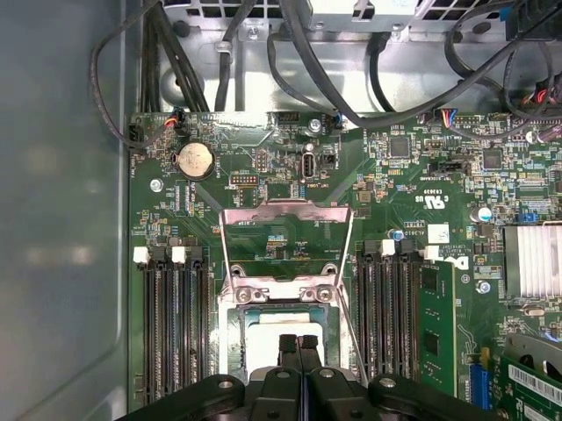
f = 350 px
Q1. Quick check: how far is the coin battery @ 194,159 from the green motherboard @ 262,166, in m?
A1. approximately 0.040 m

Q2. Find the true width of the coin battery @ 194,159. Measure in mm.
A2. approximately 24 mm

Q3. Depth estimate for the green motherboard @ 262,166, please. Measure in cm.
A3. approximately 20.9 cm

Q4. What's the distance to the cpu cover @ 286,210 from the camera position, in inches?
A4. approximately 7.7 in

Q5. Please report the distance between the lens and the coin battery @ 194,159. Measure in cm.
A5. approximately 20.2 cm

